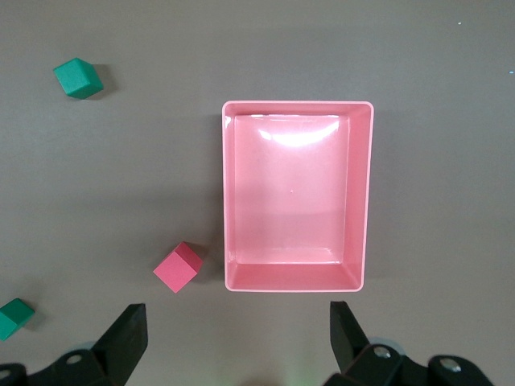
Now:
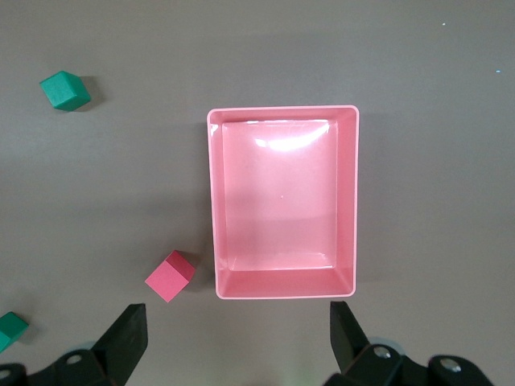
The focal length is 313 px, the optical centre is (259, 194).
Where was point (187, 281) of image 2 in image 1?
[195, 273]
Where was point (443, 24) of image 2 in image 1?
[459, 23]
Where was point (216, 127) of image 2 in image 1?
[230, 120]
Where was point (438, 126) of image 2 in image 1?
[450, 126]
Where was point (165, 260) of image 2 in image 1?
[174, 251]
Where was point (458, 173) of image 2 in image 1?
[467, 173]
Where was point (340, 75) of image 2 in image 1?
[354, 72]
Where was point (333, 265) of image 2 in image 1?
[340, 261]
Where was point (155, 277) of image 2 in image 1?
[164, 268]
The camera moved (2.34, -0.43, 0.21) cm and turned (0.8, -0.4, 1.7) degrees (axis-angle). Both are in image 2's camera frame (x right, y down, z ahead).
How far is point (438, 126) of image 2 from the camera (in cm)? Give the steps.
Same point in image 1: (450, 126)
Lens distortion: small
With the camera's turn undone = (450, 126) rotated by (-0.8, 0.4, -1.7) degrees = (450, 125)
Disparity in x = 450 - 438 = 12 px
Pixels from centre = 450 - 259 = 191 px
Depth = (focal length * move right - pixels from centre * move ahead) / disparity = (313 * 2.34 - 191 * 0.21) / 12 = (732.42 - 40.11) / 12 = 692.31 / 12 = 57.7 cm
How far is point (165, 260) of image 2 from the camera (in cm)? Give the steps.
Same point in image 1: (174, 251)
Lens distortion: small
With the camera's turn undone = (174, 251) rotated by (-0.8, 0.4, -1.7) degrees = (178, 258)
Disparity in x = 178 - 165 = 13 px
Pixels from centre = 178 - 259 = -81 px
Depth = (focal length * move right - pixels from centre * move ahead) / disparity = (313 * 2.34 - (-81) * 0.21) / 13 = (732.42 - (-17.01)) / 13 = 749.43 / 13 = 57.6 cm
